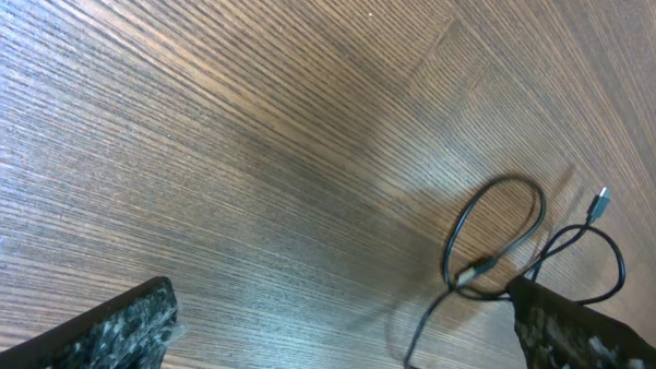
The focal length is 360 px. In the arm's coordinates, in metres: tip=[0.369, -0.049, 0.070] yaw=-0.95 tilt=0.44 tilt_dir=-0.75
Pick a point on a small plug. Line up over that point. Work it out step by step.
Small plug: at (597, 205)
Spot straight below the gripper: (272, 185)
Offset right in the picture ≈ 0.276 m
Offset up in the picture ≈ -0.066 m
Picture right, in the arm's axes = (cos(yaw), sin(yaw)) = (cos(-0.95), sin(-0.95)) = (0.582, -0.813)
Picture up, in the arm's axes = (-sin(yaw), cos(yaw)) = (0.813, 0.582)
Move = offset right · picture right + offset up · picture up = 0.276 · (0.582, -0.813) + (-0.066) · (0.813, 0.582) = (0.107, -0.263) m
Target = tip + move = (0.369, -0.049) + (0.107, -0.263) = (0.476, -0.312) m
Distance to move = √(0.107² + (-0.263)²) = 0.284 m
Already lined up (within 0.02 m)? 0.284 ≥ 0.02, so no
